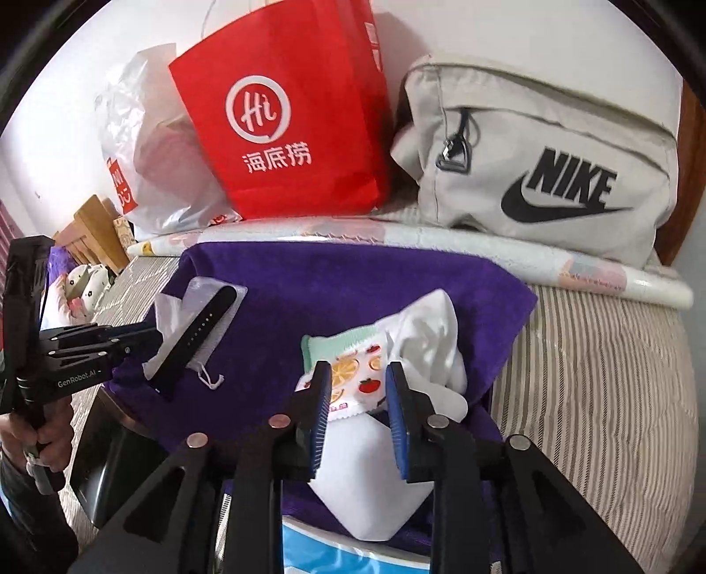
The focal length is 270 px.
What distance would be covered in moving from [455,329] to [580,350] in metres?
0.14

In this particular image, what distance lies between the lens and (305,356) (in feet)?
0.66

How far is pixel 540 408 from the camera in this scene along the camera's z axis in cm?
15.5

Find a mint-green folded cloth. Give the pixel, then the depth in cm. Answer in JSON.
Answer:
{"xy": [347, 342], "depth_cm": 19.8}

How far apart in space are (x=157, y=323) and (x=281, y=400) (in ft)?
0.50

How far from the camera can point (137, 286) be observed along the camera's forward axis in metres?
0.34

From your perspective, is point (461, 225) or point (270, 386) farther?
point (461, 225)

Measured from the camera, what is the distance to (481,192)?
8.32 inches

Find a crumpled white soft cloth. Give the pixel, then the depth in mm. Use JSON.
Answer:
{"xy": [430, 336], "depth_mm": 138}

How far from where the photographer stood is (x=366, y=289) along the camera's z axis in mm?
232

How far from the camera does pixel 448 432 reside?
72mm

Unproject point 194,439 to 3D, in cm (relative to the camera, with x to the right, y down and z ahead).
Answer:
(-5.0, 4.2, 6.3)

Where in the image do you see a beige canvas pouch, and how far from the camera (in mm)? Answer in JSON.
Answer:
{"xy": [551, 163], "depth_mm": 165}

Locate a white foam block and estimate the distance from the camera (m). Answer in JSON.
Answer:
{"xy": [370, 485], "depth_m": 0.097}

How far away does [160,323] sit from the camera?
0.22 m

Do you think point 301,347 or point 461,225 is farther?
point 461,225

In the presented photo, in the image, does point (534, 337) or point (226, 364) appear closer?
point (534, 337)

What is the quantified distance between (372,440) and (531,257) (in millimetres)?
196

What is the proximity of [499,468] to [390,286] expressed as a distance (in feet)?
0.57

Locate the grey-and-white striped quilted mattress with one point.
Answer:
(609, 398)

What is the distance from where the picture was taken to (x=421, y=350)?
135mm

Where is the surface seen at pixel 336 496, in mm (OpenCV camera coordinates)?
(-11, 90, 101)

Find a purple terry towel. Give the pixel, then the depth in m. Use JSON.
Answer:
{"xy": [354, 292], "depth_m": 0.236}
